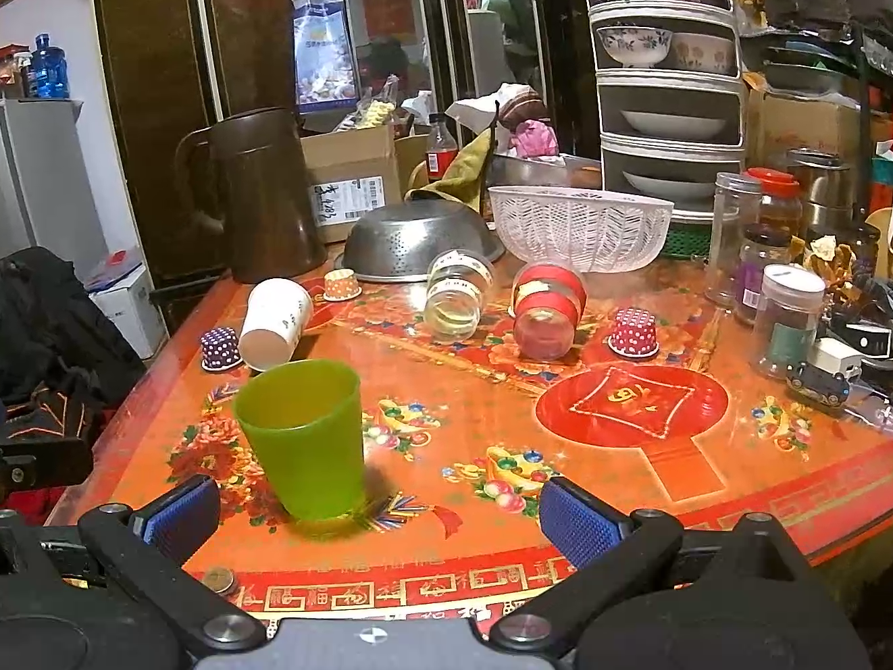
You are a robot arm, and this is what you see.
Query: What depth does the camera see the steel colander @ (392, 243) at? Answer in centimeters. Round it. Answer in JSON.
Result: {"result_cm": 68}
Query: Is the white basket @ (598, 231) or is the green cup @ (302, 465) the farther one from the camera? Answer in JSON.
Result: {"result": "white basket"}
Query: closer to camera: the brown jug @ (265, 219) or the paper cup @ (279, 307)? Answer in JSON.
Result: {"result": "paper cup"}
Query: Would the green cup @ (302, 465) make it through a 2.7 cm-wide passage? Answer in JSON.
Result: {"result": false}
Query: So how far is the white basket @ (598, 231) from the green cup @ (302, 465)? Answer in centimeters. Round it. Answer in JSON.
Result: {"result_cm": 42}
